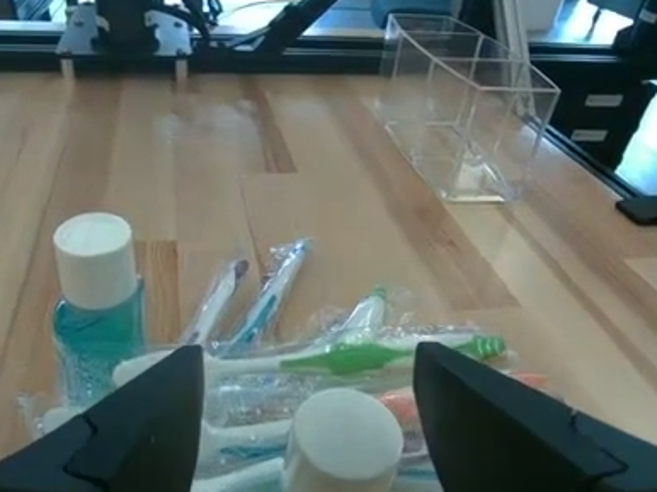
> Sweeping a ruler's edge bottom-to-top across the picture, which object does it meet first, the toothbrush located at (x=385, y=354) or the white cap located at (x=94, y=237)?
the toothbrush
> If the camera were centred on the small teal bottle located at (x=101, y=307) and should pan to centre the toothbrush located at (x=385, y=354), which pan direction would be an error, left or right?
left
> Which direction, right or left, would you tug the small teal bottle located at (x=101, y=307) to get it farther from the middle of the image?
left
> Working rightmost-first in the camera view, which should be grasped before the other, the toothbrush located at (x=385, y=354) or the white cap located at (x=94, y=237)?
the toothbrush
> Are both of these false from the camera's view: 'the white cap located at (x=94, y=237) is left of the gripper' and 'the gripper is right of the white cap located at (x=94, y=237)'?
no
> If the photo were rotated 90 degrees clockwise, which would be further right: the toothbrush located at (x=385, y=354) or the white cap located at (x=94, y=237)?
the white cap
